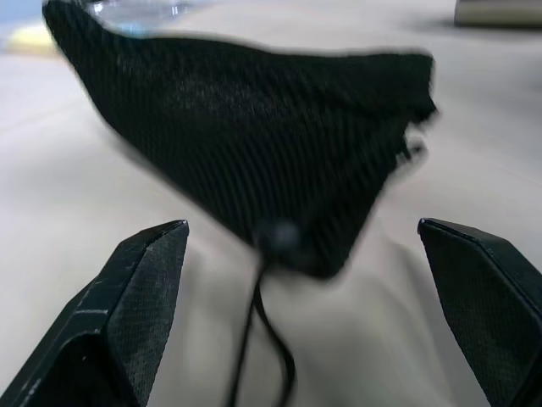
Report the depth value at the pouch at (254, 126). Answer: 115 mm
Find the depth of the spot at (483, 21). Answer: 289 mm
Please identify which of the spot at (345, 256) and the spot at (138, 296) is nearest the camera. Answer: The spot at (138, 296)
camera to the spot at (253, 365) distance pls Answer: 90 mm
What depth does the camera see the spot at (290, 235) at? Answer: 100 mm
